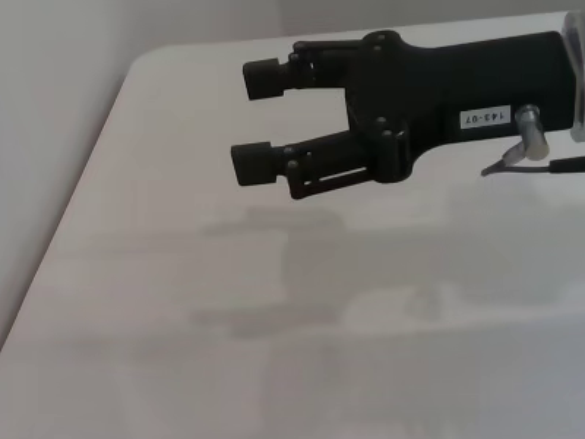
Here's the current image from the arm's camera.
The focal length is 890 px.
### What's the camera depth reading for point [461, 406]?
427 mm.

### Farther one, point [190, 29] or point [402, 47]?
Point [190, 29].

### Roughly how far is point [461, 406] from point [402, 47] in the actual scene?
169 mm.

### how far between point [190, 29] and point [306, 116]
280 mm.

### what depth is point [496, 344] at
452 mm.

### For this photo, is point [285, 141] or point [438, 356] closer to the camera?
Point [438, 356].

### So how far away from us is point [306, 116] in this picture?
621 mm.

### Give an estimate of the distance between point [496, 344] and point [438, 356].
29 mm.

